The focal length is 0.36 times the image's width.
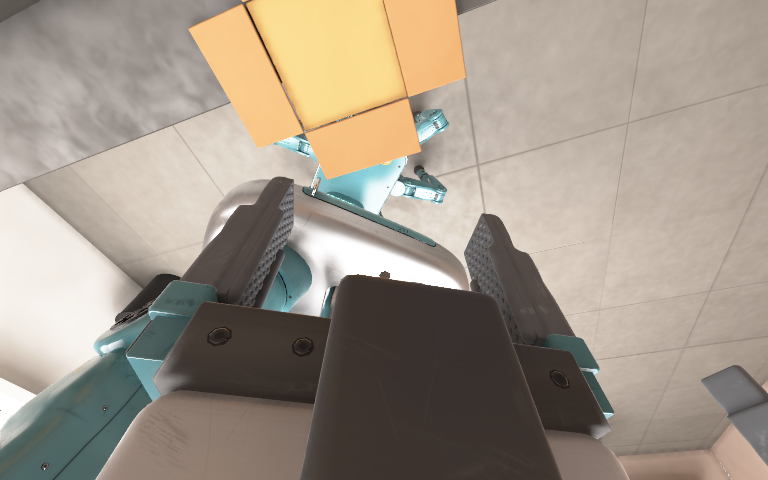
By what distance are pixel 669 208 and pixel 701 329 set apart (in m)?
1.172

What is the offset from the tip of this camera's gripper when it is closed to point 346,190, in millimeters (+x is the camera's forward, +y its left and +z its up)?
(978, 143, 176)

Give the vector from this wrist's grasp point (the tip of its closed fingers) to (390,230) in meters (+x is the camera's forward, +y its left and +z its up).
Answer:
(0.354, -0.010, 0.005)

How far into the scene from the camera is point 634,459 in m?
3.276

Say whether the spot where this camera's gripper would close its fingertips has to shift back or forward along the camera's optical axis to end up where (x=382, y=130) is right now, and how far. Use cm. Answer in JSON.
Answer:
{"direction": "forward", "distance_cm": 22.8}

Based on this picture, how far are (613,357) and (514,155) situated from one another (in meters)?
1.890

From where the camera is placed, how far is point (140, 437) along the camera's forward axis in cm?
4.8

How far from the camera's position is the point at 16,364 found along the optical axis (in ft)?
4.242

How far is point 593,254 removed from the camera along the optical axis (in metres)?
1.631

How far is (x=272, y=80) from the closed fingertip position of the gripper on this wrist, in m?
0.296

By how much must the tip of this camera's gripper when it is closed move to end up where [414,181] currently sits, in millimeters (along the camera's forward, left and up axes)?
(1002, -117, 215)

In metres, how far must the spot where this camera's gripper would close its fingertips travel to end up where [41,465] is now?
0.295

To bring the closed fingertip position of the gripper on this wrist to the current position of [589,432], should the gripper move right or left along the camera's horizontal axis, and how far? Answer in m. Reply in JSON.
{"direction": "right", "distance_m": 0.044}

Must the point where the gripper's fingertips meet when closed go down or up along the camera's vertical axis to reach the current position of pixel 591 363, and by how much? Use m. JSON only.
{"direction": "down", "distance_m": 0.047}

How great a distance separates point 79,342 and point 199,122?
1.296 meters

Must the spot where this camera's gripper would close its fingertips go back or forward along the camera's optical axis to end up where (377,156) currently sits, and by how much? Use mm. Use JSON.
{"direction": "forward", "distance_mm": 249}

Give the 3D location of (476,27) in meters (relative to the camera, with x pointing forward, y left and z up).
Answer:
(1.041, -0.321, 0.738)

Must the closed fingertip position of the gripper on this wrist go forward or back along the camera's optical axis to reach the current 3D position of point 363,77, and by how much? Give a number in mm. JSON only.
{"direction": "forward", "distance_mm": 197}

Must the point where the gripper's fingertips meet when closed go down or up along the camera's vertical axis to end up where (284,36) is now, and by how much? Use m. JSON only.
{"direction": "up", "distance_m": 0.215}

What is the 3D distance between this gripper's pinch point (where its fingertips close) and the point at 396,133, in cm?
26.3
